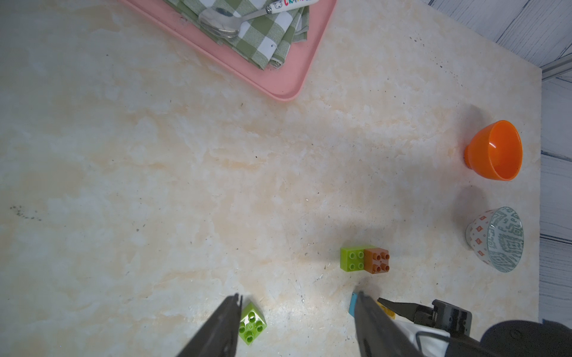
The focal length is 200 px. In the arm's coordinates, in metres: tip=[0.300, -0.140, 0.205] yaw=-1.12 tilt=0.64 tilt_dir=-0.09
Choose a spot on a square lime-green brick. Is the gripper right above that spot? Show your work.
Square lime-green brick: at (350, 254)
Going straight down, the gripper lands at: (242, 235)
Gap right in the image ≈ 0.158 m
Gap up in the image ≈ -0.032 m
Image right, in the arm's axes = (cos(yaw), sin(yaw)) = (cos(-1.12), sin(-1.12)) = (0.436, -0.900)
Image up, in the arm's axes = (-sin(yaw), cos(yaw)) = (0.900, 0.436)
Move = gap right * image right + gap up * image up = 0.158 * (0.436, -0.900) + (-0.032) * (0.900, 0.436) = (0.040, -0.156) m
Goal = tip + move = (0.300, -0.140) + (0.040, -0.156) = (0.340, -0.296) m
Distance to move = sqrt(0.040^2 + (-0.156)^2) = 0.161 m
Lined up (within 0.02 m)? 0.161 >= 0.02, so no
